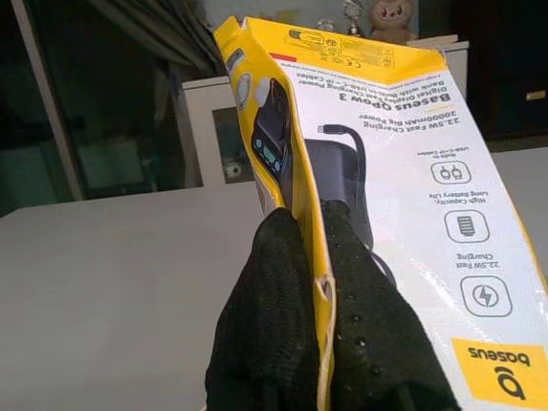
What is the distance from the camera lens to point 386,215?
0.429ft

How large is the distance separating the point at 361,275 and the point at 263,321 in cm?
1.8

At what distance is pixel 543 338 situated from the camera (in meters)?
0.096

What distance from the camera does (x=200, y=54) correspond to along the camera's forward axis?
1257 millimetres

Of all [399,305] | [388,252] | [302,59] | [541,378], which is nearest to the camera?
[399,305]

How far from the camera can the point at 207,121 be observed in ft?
3.345

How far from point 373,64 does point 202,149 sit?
0.896m

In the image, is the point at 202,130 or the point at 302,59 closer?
the point at 302,59

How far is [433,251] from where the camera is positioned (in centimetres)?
12.1

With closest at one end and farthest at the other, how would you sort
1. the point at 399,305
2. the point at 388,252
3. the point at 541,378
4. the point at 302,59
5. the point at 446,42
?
the point at 399,305 < the point at 541,378 < the point at 388,252 < the point at 302,59 < the point at 446,42

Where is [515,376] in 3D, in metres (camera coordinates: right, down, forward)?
(0.056, 0.040, 0.091)

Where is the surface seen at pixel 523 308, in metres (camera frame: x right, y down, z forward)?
(0.065, 0.027, 0.103)

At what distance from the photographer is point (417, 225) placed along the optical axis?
12.8cm

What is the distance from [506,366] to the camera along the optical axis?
0.093 m

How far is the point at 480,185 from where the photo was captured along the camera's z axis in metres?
0.132

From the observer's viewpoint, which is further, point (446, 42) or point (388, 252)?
point (446, 42)

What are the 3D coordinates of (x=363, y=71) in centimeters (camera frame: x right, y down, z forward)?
(4.1, -6.1, 17.5)

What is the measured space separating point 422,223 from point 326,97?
6.5cm

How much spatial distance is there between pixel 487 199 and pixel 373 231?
40 mm

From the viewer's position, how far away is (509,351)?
96 millimetres

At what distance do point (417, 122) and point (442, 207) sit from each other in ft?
0.140

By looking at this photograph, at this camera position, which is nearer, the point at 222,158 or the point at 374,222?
the point at 374,222

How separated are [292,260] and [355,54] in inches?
5.55
